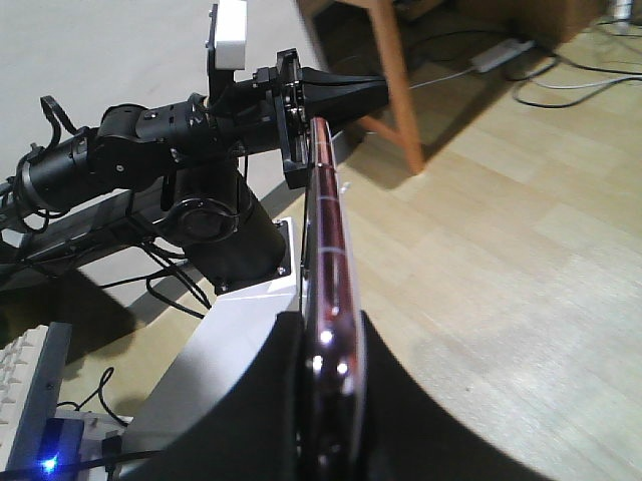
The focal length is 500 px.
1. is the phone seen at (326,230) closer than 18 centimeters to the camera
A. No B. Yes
B
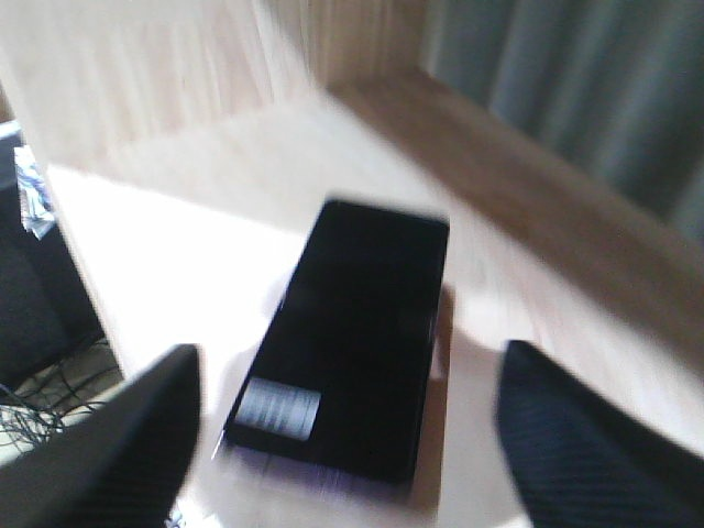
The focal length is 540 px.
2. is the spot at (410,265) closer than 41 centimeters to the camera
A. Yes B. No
A
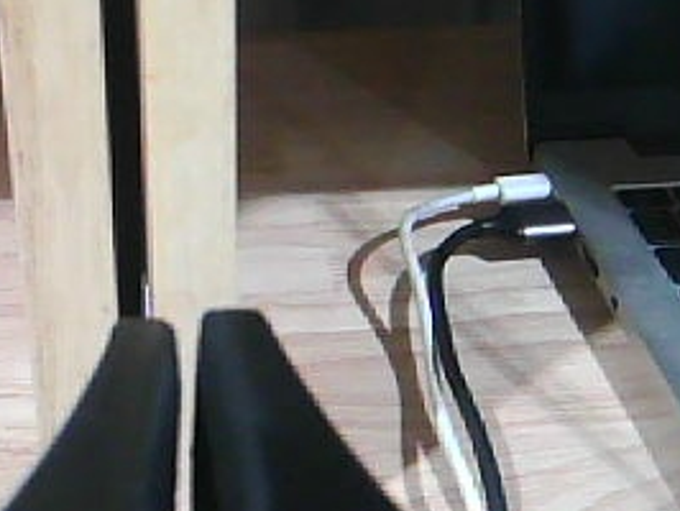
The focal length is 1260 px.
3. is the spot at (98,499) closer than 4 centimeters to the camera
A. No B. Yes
A
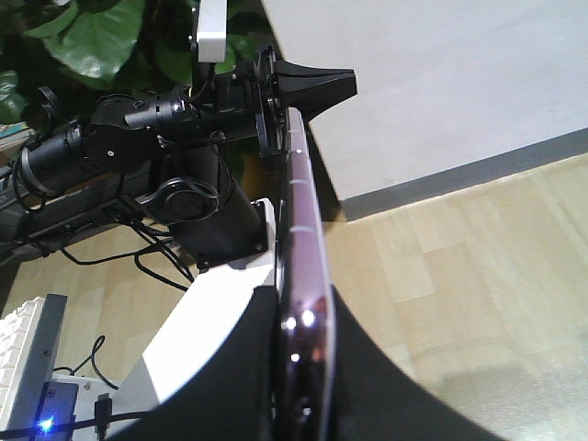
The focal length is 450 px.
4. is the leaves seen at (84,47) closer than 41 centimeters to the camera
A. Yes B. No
B
